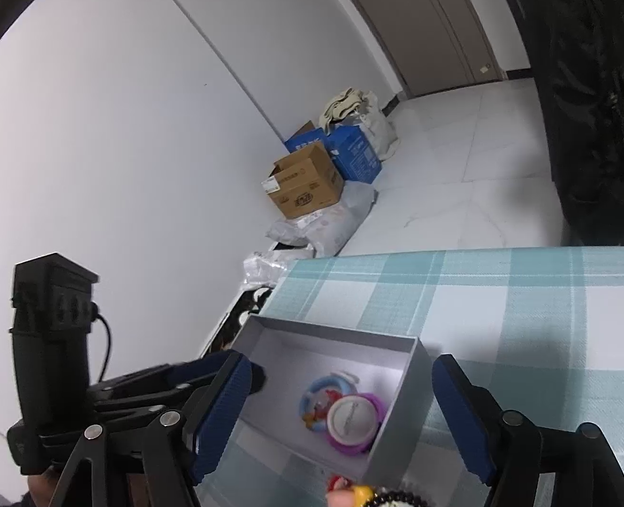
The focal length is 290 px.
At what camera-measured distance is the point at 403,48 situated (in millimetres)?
1852

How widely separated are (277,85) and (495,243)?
4.101 feet

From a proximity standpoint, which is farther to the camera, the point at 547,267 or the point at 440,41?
the point at 440,41

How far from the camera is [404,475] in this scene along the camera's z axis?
0.15 m

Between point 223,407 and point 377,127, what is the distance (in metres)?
1.57

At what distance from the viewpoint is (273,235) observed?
1.28 meters

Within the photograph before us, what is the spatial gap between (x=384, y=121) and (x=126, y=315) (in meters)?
1.53

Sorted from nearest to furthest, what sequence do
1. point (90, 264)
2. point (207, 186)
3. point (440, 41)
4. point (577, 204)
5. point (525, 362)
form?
point (525, 362)
point (577, 204)
point (90, 264)
point (207, 186)
point (440, 41)

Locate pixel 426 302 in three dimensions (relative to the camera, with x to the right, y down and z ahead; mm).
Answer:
(107, 45, 256)

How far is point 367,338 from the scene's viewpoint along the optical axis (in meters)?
0.20

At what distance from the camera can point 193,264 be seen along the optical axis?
107.3 cm

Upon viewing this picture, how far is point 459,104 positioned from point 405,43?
0.75 metres

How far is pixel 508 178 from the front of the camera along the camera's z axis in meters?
0.90

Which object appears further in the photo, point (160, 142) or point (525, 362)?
point (160, 142)

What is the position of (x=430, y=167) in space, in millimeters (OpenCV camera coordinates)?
(530, -402, 1225)

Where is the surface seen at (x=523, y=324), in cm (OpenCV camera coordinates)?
(16.4, 5.3, 18.1)

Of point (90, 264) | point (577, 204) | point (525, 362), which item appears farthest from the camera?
point (90, 264)

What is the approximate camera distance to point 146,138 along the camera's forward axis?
91.4cm

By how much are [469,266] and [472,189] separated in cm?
88.1

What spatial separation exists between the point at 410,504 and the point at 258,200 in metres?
1.24

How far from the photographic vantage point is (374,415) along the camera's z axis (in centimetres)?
18.9

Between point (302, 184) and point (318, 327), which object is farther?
point (302, 184)

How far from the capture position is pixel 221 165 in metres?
1.14
